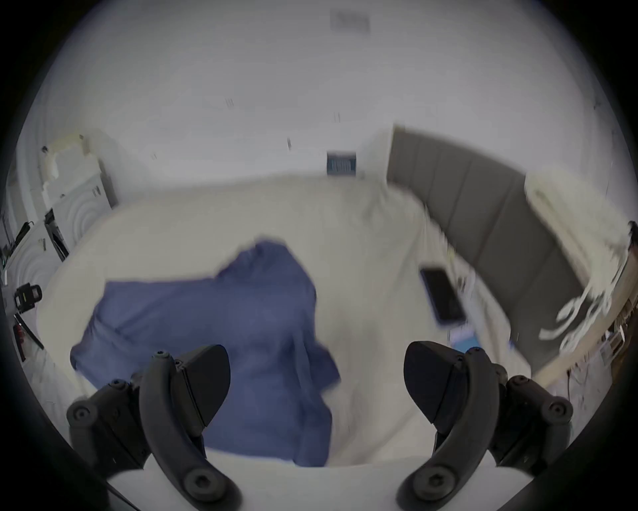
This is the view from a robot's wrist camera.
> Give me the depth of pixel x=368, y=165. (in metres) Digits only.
1.064
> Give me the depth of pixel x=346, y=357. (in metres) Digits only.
0.289
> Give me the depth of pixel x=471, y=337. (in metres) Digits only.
0.285
